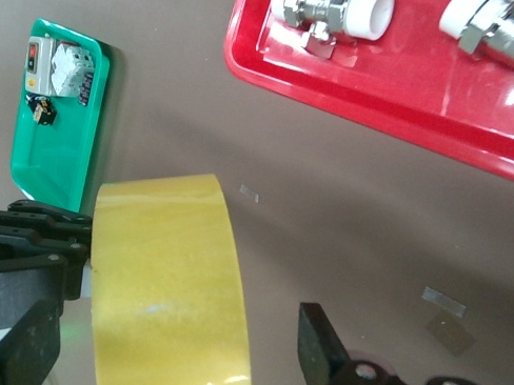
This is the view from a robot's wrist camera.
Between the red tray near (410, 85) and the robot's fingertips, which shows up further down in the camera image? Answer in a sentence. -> In the camera image, the robot's fingertips appear further down.
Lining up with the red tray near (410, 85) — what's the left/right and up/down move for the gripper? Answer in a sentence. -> Translate 0.179m right and 0.104m up.
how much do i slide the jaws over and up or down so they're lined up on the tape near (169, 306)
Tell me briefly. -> Approximately 0.005m left and 0.003m up.
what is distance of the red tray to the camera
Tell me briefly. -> Depth: 0.338m.
